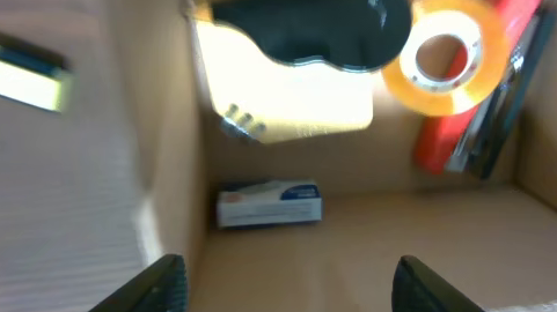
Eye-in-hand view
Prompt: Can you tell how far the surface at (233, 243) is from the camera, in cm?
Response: Somewhere near 18.1 centimeters.

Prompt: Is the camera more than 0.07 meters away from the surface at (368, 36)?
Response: yes

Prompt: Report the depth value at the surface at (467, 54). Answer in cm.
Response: Estimated at 17.4 centimeters.

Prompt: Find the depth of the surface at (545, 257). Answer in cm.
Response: Close to 15.6 centimeters.

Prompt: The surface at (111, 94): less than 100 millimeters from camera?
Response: no

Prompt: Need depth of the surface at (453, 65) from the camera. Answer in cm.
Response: Looks like 18.8 centimeters.

